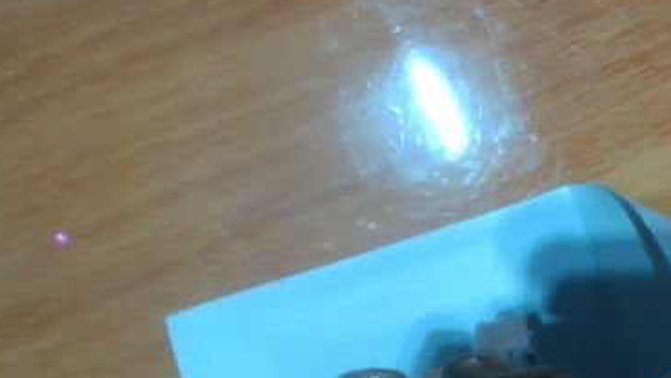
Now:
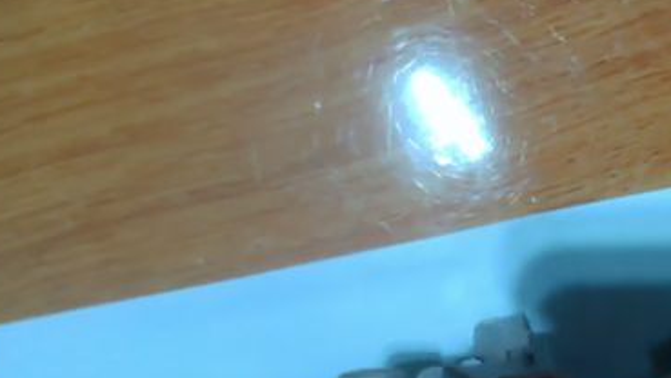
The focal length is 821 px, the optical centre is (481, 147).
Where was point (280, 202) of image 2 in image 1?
[381, 197]
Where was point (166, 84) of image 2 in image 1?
[284, 119]
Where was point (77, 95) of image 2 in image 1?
[218, 135]
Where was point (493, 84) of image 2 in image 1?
[531, 90]
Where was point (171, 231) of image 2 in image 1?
[302, 228]
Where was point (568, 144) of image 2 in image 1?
[591, 129]
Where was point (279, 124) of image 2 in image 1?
[372, 139]
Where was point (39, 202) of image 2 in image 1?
[200, 218]
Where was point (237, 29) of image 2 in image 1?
[332, 71]
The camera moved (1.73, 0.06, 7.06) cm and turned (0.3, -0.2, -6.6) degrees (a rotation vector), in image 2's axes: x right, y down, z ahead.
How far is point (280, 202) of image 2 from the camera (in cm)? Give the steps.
Match in image 1: (381, 197)
Lens distortion: small
With the camera's turn undone = (381, 197) rotated by (-0.3, 0.2, 6.6) degrees = (379, 190)
Disparity in x = 379 - 280 = 99 px
Pixels from centre = 379 - 481 = -102 px
Depth = (focal length * move right - pixels from centre * move ahead) / disparity = (821 * 1.73 - (-102) * 7.06) / 99 = (1420.33 - (-720.12)) / 99 = 2140.45 / 99 = 21.6 cm
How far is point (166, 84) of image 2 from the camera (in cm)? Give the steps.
Match in image 1: (284, 119)
Lens distortion: small
With the camera's turn undone = (284, 119) rotated by (-0.3, 0.2, 6.6) degrees = (291, 101)
Disparity in x = 291 - 166 = 125 px
Pixels from centre = 291 - 481 = -190 px
Depth = (focal length * move right - pixels from centre * move ahead) / disparity = (821 * 1.73 - (-190) * 7.06) / 125 = (1420.33 - (-1341.4)) / 125 = 2761.73 / 125 = 22.1 cm
